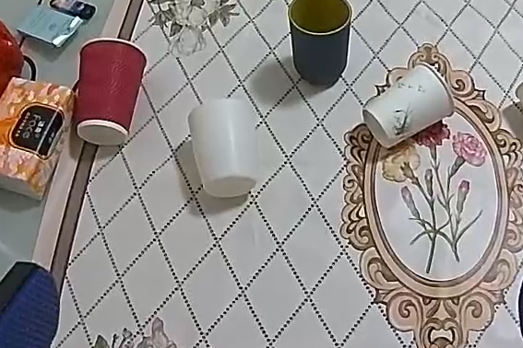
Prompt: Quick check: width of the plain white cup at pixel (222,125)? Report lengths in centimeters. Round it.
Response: 7

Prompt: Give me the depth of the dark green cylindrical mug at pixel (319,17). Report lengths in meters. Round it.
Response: 0.68

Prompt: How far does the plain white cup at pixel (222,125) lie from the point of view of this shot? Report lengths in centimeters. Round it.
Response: 61

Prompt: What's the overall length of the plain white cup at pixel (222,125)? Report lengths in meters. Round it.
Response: 0.11

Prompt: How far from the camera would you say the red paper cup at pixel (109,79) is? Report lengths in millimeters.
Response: 667

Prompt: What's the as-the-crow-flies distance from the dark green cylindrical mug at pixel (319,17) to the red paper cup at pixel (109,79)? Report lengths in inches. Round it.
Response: 10

